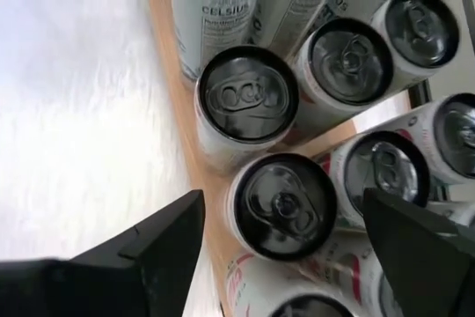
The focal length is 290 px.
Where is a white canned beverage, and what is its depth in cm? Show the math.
Position in the image: (454, 127)
Opposite edges: (428, 103), (464, 182)
Apparent span = √((464 - 428)² + (182 - 103)²) = 87 px
Real span ≈ 5.3 cm
Distance from the camera = focal length × real span / apparent span = 290 × 5.3 / 87 = 17.7 cm
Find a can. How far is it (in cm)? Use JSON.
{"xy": [377, 161], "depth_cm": 15.9}
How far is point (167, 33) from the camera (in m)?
0.305
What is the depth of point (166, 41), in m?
0.304
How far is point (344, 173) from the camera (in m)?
0.156
